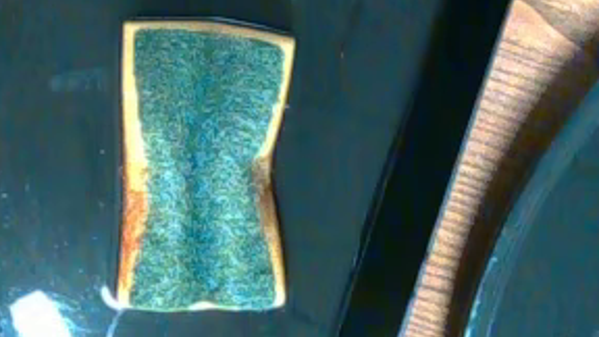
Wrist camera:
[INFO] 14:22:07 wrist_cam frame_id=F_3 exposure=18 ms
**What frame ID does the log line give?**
F_3

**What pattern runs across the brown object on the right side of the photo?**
Thin, ridge-like stripes

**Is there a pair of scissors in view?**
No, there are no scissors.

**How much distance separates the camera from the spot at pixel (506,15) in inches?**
8.2 inches

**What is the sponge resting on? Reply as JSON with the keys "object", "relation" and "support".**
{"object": "sponge", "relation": "on", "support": "dark surface"}

